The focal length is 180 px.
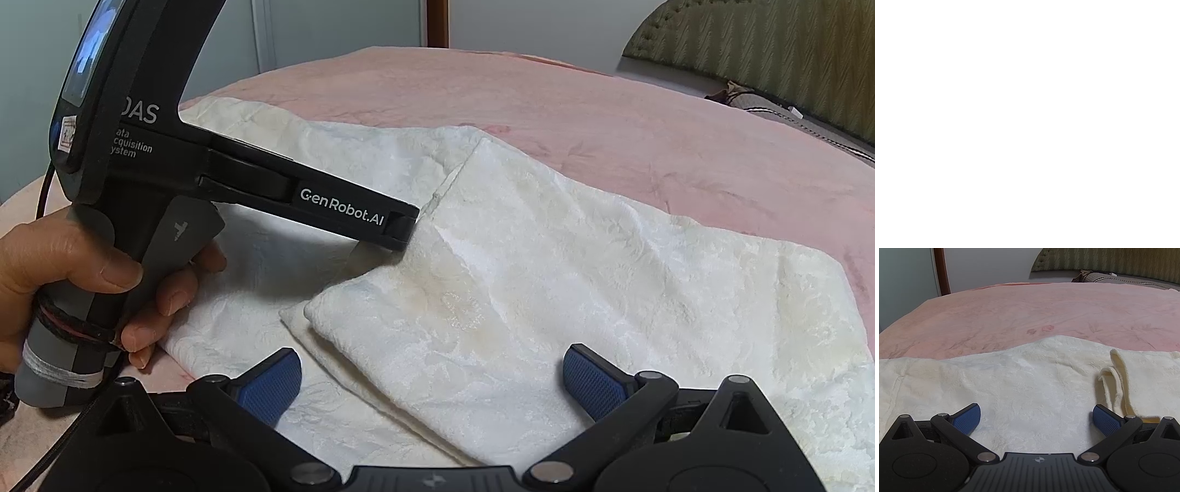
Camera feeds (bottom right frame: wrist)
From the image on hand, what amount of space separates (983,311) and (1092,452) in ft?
1.370

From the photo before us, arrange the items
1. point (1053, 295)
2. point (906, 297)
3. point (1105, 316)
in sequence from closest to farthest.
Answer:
point (1105, 316) → point (1053, 295) → point (906, 297)

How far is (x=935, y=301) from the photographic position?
56.1cm

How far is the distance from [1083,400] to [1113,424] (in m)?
0.054

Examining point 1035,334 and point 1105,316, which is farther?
point 1105,316

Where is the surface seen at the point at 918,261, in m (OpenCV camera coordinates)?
(-0.847, -0.795, 0.912)

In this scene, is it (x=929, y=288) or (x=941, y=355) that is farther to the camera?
(x=929, y=288)

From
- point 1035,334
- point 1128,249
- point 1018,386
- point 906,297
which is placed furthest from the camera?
point 1128,249

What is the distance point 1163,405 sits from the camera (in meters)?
0.127

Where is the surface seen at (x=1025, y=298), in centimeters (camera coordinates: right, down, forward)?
(-1.1, -20.0, 46.6)

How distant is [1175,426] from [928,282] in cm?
157.0

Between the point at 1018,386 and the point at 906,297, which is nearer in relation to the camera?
the point at 1018,386

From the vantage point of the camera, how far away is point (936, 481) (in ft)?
0.151

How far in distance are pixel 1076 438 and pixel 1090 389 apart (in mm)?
58

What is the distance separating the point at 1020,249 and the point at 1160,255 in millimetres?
1286

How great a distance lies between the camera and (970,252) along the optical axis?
3.856 feet

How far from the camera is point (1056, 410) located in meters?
0.149

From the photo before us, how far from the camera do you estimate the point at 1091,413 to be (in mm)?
143

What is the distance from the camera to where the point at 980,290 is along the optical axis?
0.586 meters

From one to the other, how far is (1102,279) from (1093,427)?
1112 millimetres

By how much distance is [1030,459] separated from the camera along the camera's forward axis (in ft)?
0.208

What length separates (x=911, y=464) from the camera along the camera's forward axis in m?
0.050

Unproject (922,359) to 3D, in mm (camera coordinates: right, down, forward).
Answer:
(-139, -12, 196)
